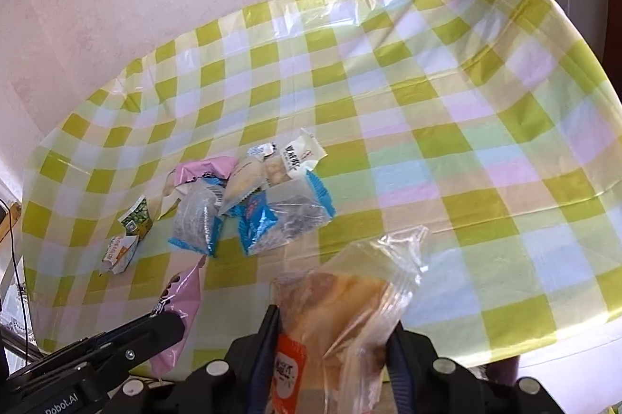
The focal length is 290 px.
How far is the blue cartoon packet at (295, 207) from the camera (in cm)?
24.3
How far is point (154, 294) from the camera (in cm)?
26.1
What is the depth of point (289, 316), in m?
0.10
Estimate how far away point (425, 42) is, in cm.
37.6
